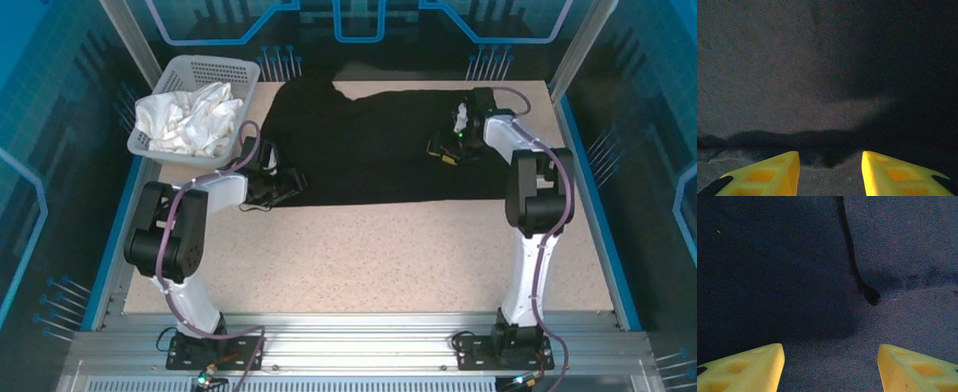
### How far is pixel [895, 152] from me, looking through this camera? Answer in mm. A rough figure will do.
105 mm.

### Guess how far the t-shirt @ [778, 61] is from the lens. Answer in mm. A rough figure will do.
138 mm.

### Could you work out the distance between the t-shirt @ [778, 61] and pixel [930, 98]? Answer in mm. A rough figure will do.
116 mm.

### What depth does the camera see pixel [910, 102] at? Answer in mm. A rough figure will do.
94 mm.

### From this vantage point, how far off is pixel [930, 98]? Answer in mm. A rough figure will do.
88 mm.

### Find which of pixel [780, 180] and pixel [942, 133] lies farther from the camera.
Pixel [942, 133].

